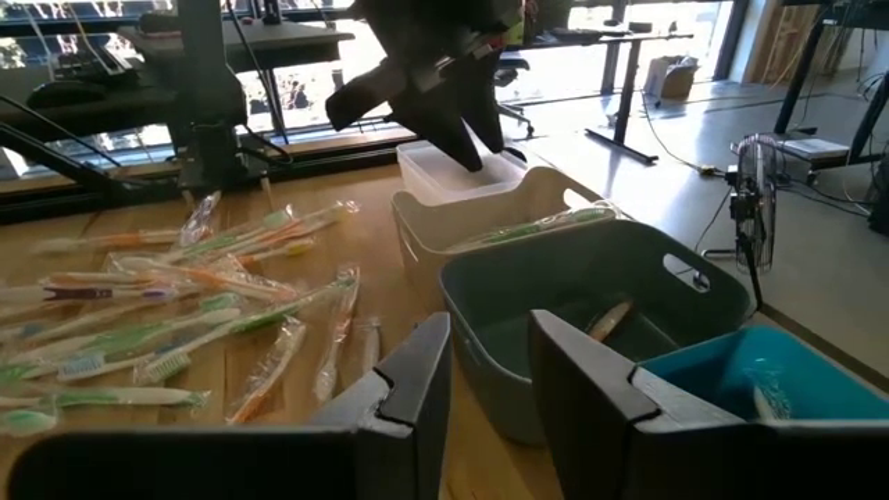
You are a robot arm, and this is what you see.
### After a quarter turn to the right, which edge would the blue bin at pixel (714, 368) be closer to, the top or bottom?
bottom

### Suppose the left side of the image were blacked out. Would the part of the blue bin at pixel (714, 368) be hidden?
no

